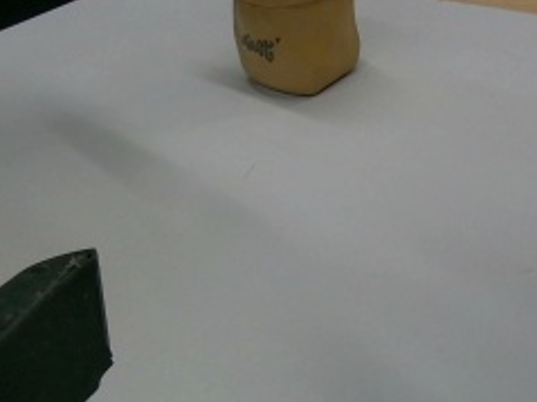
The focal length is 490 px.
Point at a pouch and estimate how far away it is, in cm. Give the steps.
Location: (293, 25)
Edges: (234, 30), (356, 30)
Span in the image = 356 - 234 = 122 px
Physical span: about 7.7 cm
Depth = focal length * physical span / span in the image = 490 * 7.7 / 122 = 30.9 cm
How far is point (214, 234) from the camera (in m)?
0.236
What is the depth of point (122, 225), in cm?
25.3
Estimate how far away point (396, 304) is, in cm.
19.0
